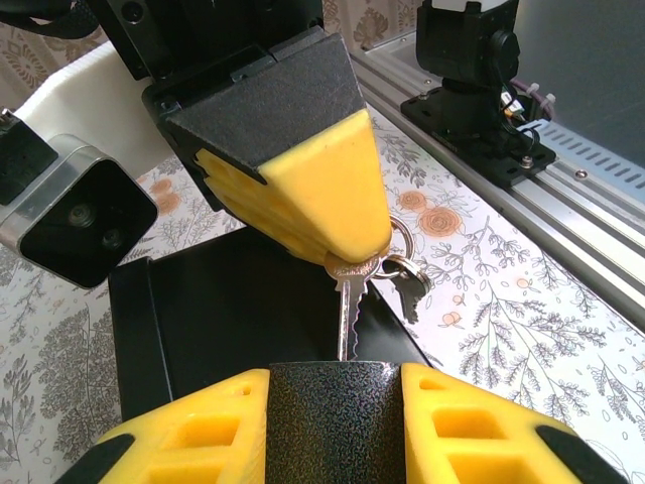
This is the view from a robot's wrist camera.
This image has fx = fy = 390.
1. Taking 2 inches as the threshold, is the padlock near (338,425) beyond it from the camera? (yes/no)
yes
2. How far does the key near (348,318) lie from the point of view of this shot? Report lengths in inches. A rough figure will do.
4 inches
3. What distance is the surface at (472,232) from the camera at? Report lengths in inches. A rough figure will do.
14 inches
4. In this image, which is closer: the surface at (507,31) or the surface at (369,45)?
the surface at (507,31)
